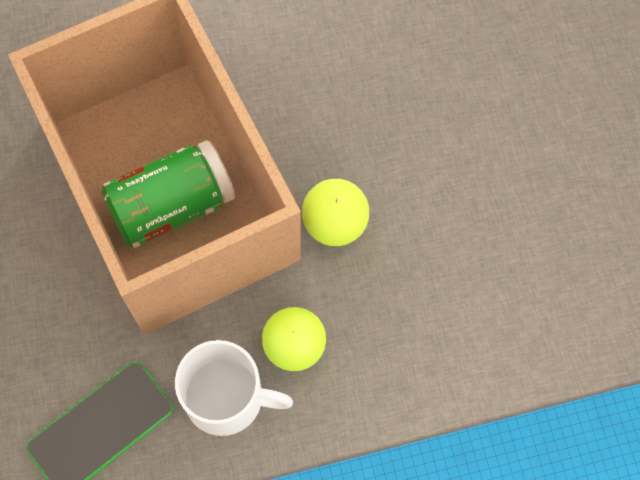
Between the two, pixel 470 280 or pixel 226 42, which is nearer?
pixel 470 280

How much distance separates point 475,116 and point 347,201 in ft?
0.735

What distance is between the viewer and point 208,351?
1.180 m

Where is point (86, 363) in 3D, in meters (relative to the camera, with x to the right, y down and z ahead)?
(-0.265, 0.140, 1.234)

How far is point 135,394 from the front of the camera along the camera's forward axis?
1216 mm

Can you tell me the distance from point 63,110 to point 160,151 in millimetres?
125

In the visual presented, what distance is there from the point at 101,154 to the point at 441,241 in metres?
0.421

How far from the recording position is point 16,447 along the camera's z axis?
1.204 metres

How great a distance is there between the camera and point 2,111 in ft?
4.361

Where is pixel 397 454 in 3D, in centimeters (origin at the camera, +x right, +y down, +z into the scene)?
(13.2, 36.6, 185.5)

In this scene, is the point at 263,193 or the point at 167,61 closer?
the point at 263,193

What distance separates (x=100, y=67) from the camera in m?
1.257

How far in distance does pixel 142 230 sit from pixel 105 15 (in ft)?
0.782

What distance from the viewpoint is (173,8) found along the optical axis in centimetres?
121.8

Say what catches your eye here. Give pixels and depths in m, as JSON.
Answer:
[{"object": "jar", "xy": [168, 193], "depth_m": 1.213}]

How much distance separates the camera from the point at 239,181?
1.303 m

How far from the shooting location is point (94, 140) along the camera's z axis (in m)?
1.316
